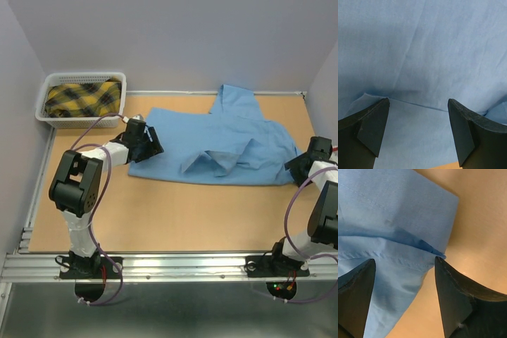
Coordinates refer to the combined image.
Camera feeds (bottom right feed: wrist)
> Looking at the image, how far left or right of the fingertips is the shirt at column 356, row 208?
It's 4.1 centimeters left.
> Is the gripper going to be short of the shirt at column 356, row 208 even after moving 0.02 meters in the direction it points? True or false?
true
